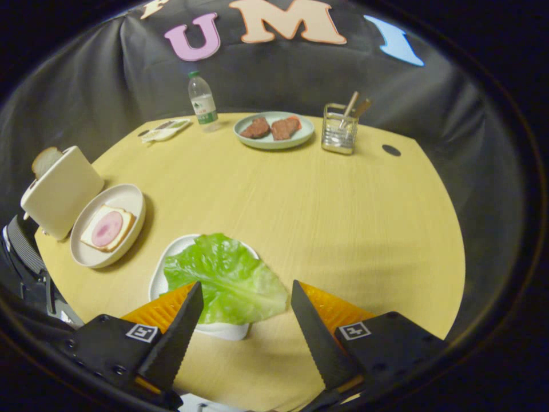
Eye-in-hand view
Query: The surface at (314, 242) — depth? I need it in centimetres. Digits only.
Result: 25.8
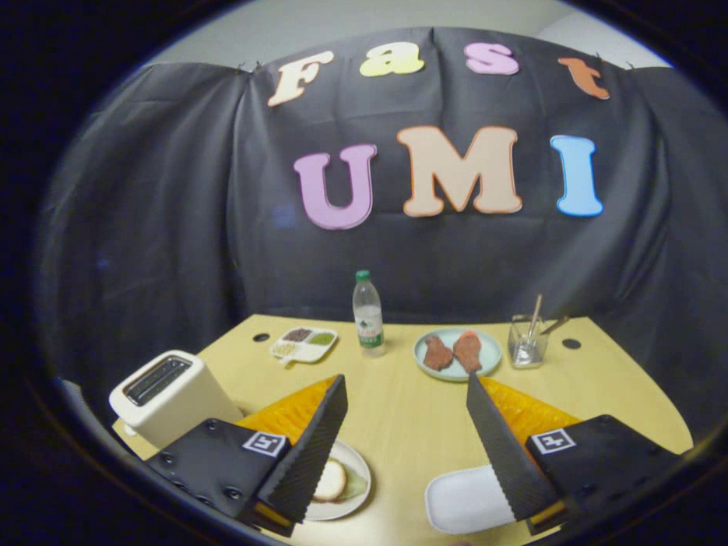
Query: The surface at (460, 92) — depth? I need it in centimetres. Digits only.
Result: 57.9
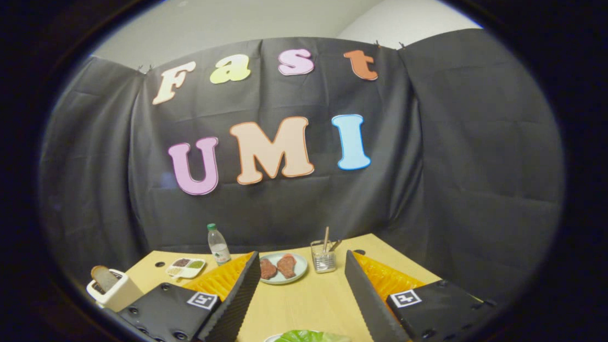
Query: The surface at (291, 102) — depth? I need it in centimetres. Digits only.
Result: 83.3
